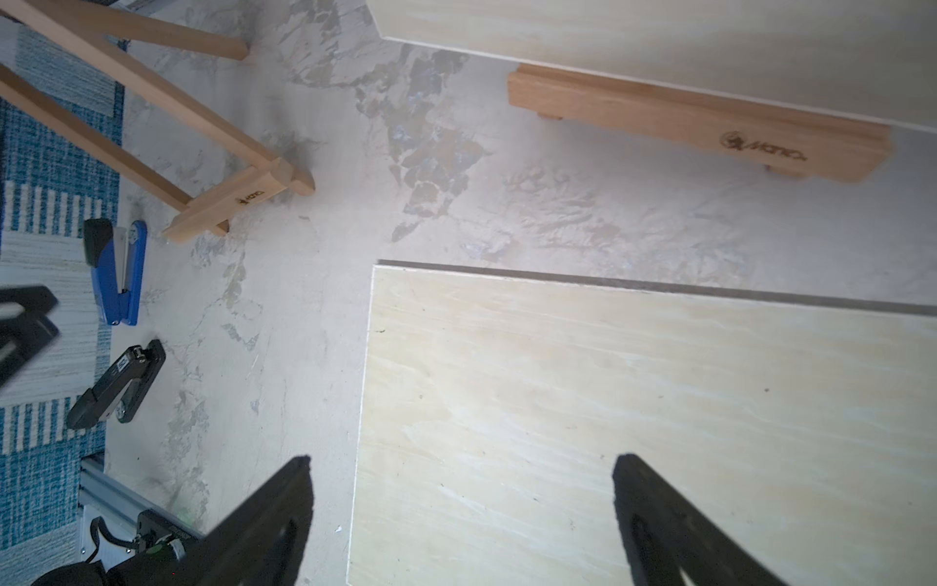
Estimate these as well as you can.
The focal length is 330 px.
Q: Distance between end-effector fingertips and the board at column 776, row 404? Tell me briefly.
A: 222 millimeters away.
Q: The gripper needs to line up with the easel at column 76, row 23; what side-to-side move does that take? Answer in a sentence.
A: That's 277 millimeters left.
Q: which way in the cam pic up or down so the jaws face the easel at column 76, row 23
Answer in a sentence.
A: Shift up, then it points at the easel at column 76, row 23.
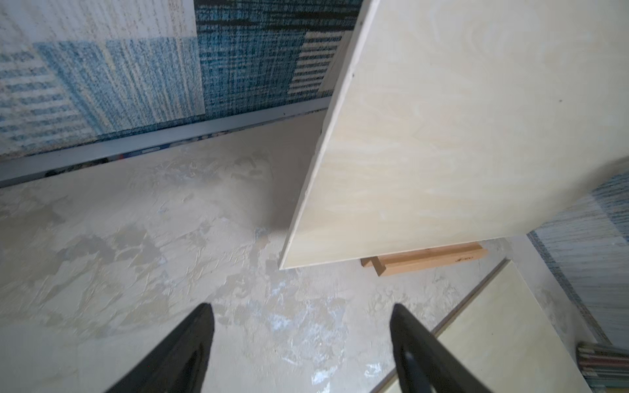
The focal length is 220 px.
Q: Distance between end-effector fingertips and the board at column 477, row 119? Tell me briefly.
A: 158 millimeters away.
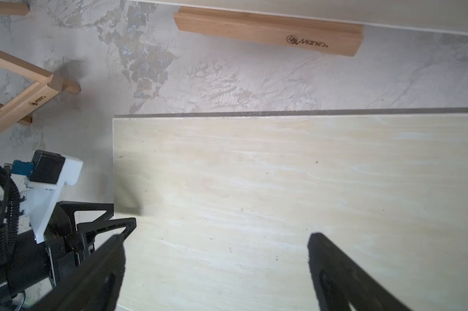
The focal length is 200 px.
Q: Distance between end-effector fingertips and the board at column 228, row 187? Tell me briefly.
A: 177 millimeters away.
